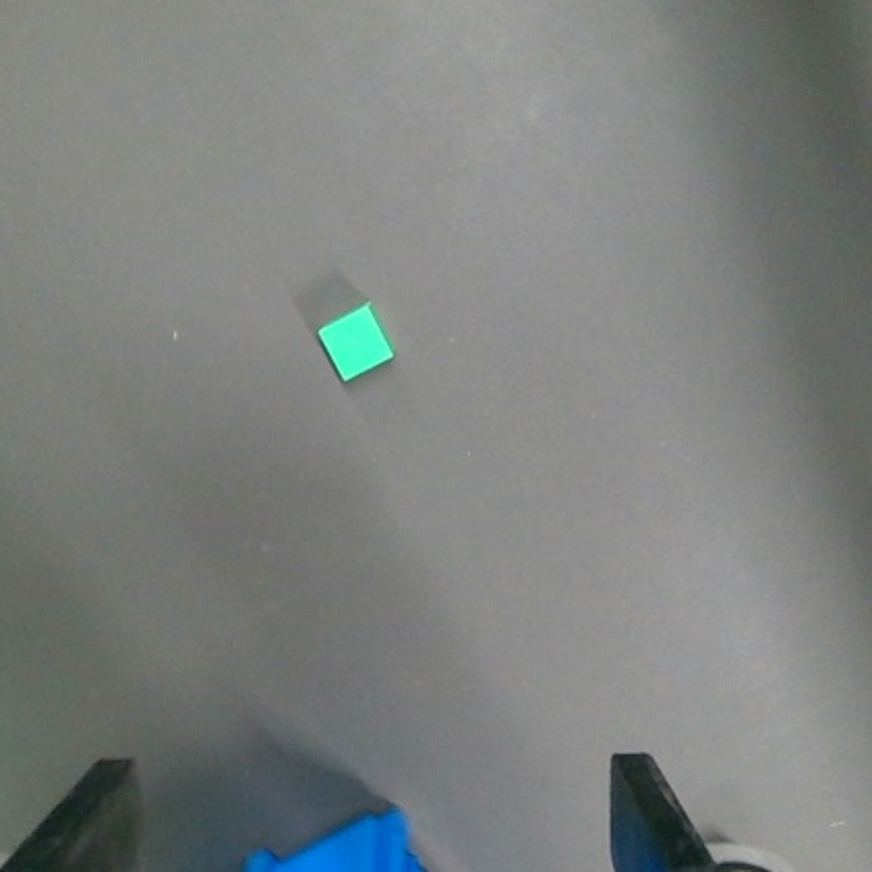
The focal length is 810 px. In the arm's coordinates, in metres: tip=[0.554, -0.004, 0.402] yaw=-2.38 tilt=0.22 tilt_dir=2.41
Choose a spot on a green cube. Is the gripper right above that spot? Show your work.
Green cube: at (357, 342)
Going straight down, the gripper lands at: (402, 417)
Gap right in the picture ≈ -0.026 m
Gap up in the picture ≈ 0.055 m
Picture right, in the arm's axes = (cos(yaw), sin(yaw)) = (cos(-2.38), sin(-2.38)) = (-0.724, -0.690)
Picture up, in the arm's axes = (-sin(yaw), cos(yaw)) = (0.690, -0.724)
Move = gap right · picture right + gap up · picture up = -0.026 · (-0.724, -0.690) + 0.055 · (0.690, -0.724) = (0.057, -0.022) m
Goal = tip + move = (0.554, -0.004) + (0.057, -0.022) = (0.611, -0.026) m
Distance to move = √(0.057² + (-0.022)²) = 0.061 m
Lined up (within 0.02 m)? 0.061 ≥ 0.02, so no
